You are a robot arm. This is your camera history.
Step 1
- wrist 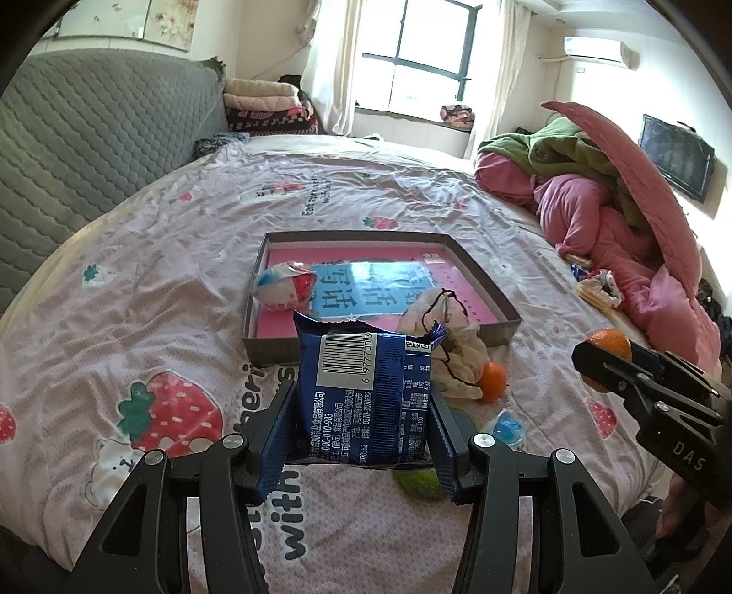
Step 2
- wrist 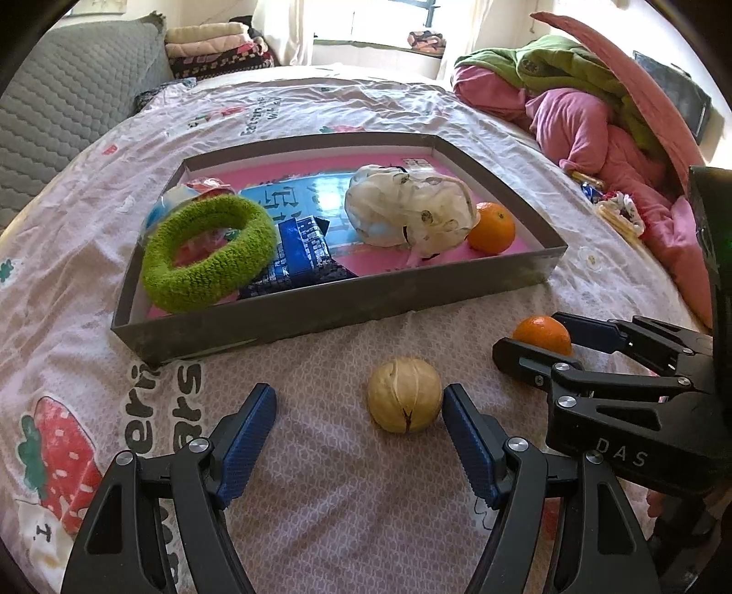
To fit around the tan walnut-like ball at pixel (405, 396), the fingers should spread 3 centimeters.
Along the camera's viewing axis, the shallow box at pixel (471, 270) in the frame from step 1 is 40 centimeters out.
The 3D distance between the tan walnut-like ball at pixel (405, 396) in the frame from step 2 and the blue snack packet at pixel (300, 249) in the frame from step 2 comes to 9 centimeters.
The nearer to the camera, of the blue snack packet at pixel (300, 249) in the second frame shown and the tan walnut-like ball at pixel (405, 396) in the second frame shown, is the tan walnut-like ball.
